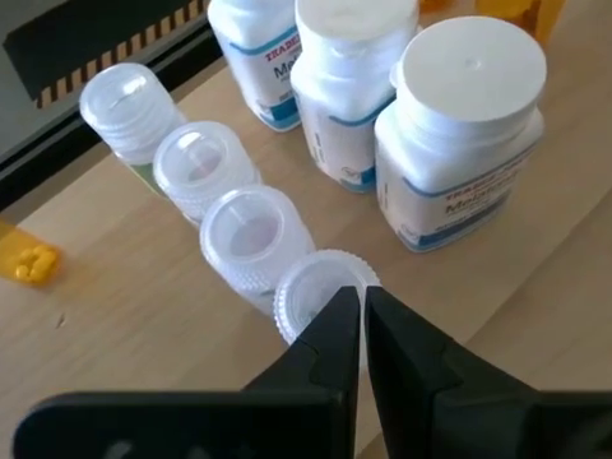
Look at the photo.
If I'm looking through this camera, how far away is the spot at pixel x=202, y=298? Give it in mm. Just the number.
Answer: 187
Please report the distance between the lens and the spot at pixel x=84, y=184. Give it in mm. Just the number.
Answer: 226
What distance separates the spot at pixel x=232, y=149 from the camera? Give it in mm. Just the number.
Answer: 143
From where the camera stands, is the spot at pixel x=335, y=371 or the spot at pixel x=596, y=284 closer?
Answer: spot at pixel x=335, y=371
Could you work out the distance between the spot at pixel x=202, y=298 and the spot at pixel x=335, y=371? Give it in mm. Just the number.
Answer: 135
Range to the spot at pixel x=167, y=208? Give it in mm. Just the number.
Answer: 210
